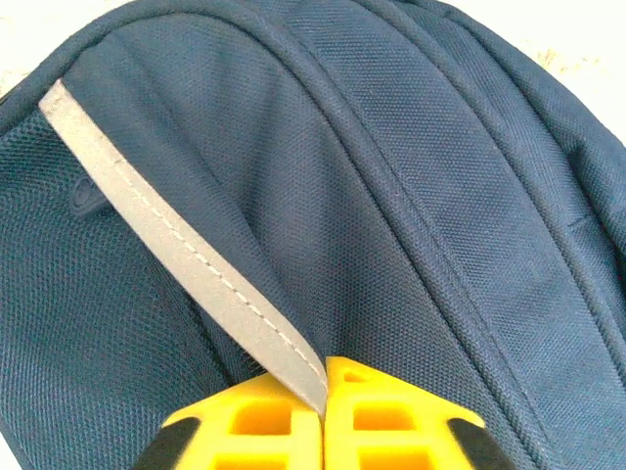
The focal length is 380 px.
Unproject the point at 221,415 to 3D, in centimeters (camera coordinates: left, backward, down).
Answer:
(1.5, -6.6, 3.1)

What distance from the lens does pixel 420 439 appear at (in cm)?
5.9

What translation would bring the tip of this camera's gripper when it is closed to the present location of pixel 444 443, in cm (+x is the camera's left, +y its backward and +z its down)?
(-1.8, 3.6, -0.3)

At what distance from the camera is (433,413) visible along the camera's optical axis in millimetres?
65

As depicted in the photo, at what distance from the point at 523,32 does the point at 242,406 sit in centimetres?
43.1

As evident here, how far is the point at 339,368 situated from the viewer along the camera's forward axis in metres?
0.083

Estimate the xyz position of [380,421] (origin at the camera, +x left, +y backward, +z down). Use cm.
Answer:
(-1.3, -7.3, 3.5)

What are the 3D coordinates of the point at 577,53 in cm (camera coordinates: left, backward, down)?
(-26.3, -37.5, -17.9)

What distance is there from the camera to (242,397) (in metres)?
0.072

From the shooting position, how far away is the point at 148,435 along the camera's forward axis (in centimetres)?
9.9

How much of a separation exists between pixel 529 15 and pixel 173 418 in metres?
0.457

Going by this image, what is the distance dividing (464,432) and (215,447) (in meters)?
0.039

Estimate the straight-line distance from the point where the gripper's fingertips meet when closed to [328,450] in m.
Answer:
0.037

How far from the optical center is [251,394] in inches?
2.87

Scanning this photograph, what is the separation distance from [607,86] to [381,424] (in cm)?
45.3

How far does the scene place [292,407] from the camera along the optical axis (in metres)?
0.070

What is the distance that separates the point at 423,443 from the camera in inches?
2.29

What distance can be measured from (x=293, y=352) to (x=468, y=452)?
0.106ft

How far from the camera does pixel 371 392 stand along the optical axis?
0.239 ft

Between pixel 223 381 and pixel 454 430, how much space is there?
0.061m
